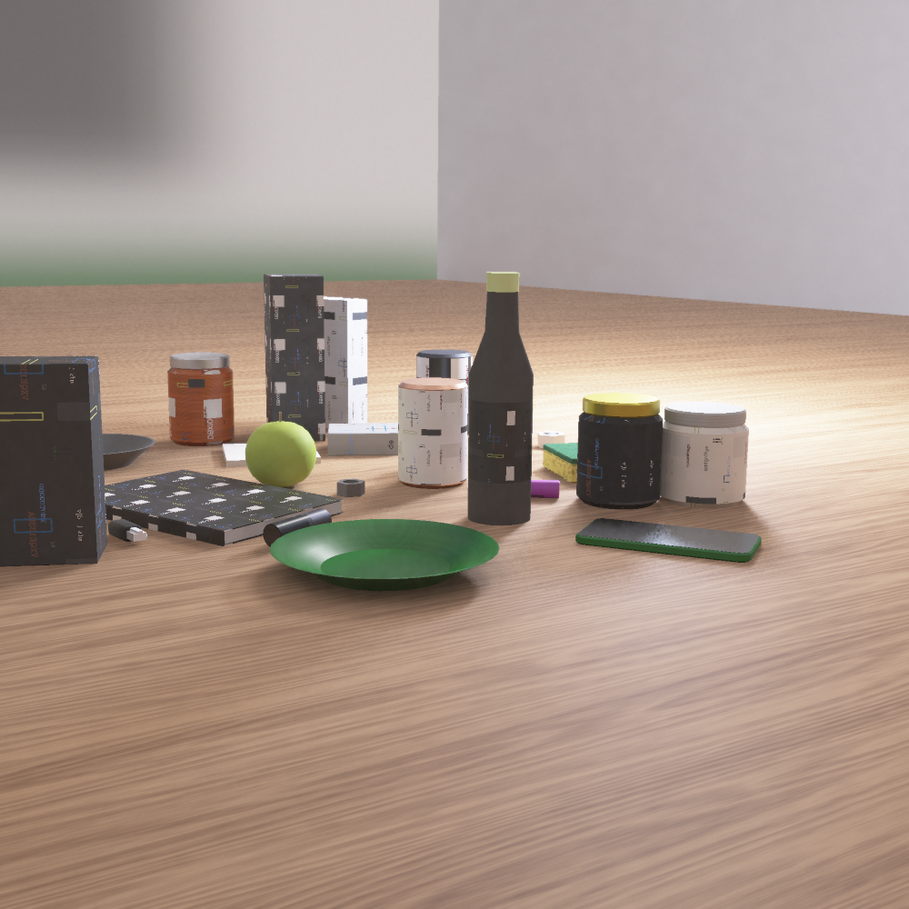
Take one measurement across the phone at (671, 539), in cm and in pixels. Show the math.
Real span ≈ 15.3 cm
Opposite edges: (580, 530), (758, 549)
Span in the image = √((758 − 580)² + (549 − 530)²) = 179 px
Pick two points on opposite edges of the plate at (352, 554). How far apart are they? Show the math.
Real span ≈ 17.5 cm
Opposite edges: (271, 554), (495, 554)
Span in the image = 495 − 271 = 224 px
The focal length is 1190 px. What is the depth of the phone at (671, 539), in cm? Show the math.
Depth = focal length × real span / span in the image = 1190 × 15.3 / 179 = 101.7 cm
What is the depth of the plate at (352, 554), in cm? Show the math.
Depth = focal length × real span / span in the image = 1190 × 17.5 / 224 = 93.0 cm
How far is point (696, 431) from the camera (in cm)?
116.1
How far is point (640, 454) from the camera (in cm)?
115.5
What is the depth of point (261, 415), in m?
1.731
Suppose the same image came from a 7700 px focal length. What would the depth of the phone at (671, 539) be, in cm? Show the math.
Depth = focal length × real span / span in the image = 7700 × 15.3 / 179 = 658.2 cm
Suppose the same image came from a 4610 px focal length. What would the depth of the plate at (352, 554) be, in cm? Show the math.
Depth = focal length × real span / span in the image = 4610 × 17.5 / 224 = 360.2 cm
